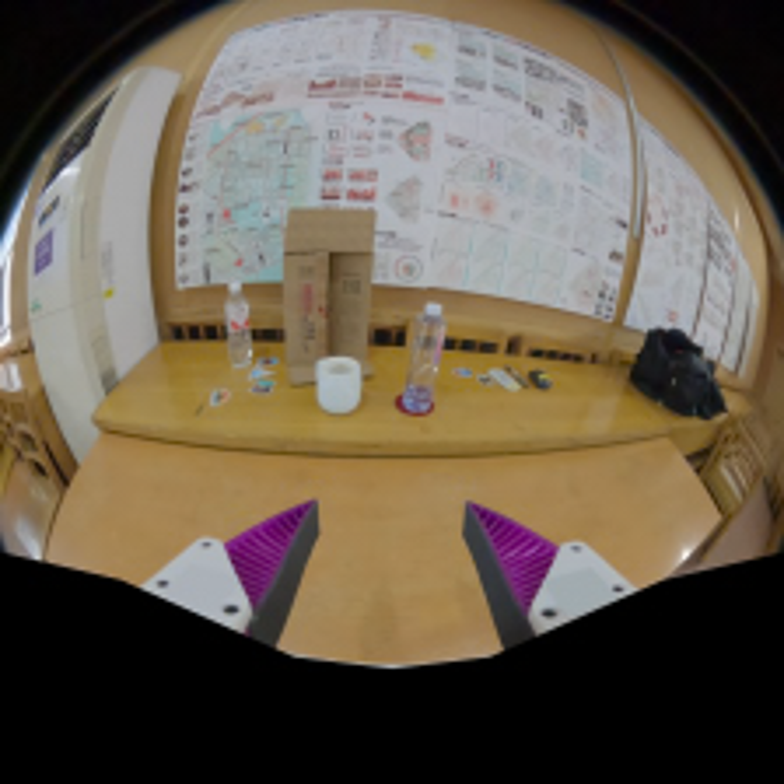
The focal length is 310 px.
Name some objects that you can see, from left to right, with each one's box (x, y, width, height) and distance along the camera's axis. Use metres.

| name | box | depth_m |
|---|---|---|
| small card | [210, 388, 21, 18] | 0.632 |
| clear plastic bottle | [224, 280, 28, 88] | 0.669 |
| cardboard box | [284, 210, 90, 175] | 0.646 |
| white cup | [315, 357, 45, 56] | 0.581 |
| clear plastic bottle | [402, 301, 42, 112] | 0.581 |
| small black object | [528, 371, 25, 17] | 0.830 |

